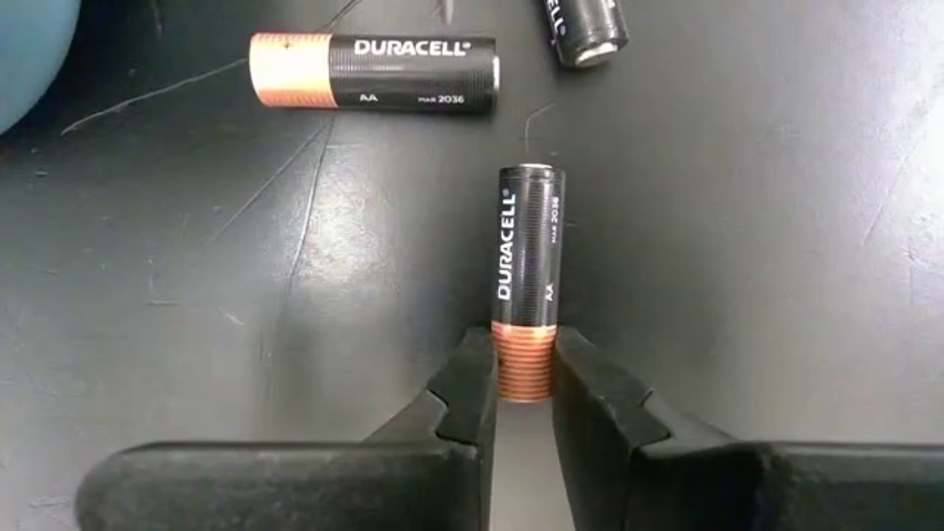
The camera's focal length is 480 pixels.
the dark battery @ (322, 71) width estimate	0.6in
est. length of the dark battery @ (322, 71)	2.0in
camera-to-dark battery @ (322, 71) distance	3.9in
dist the dark battery @ (322, 71) to the black battery @ (587, 24)	2.2in
